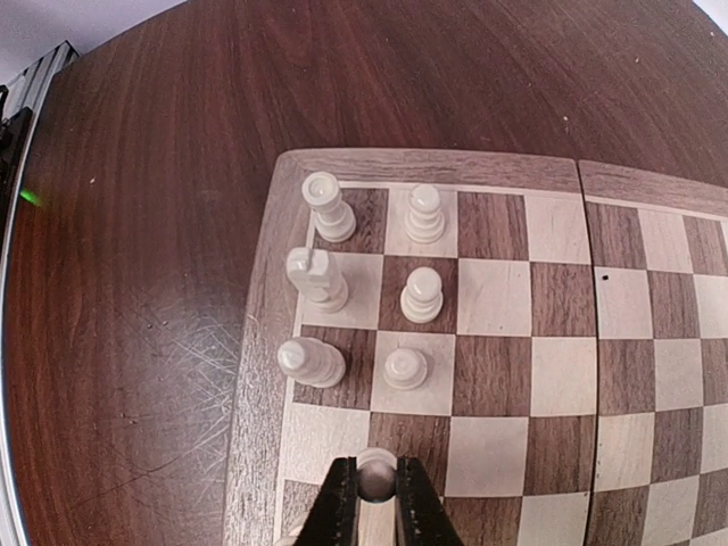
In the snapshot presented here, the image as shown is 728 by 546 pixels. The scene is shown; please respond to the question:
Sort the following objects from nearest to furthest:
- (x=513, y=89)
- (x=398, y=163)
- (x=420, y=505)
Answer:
(x=420, y=505), (x=398, y=163), (x=513, y=89)

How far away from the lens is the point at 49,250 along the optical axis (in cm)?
20.7

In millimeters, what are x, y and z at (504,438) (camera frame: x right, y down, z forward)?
(49, 62, 126)

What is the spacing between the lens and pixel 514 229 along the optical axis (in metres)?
0.153

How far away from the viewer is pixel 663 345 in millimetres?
129

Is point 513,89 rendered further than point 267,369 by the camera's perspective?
Yes

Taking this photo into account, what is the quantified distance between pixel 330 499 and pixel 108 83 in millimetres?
363

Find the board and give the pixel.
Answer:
(253, 387)

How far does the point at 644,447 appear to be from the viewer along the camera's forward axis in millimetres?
117

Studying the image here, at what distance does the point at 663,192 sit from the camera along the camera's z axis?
15.1 cm

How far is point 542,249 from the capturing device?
0.487 feet

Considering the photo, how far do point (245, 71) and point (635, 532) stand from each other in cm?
34.1

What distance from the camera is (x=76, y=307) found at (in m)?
0.190

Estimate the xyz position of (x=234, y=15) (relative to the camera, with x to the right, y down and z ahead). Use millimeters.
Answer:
(-115, -218, 267)

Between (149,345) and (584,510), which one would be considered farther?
(149,345)

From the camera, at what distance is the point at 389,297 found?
0.488 ft

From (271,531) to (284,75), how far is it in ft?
0.836

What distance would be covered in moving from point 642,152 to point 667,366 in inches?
5.30
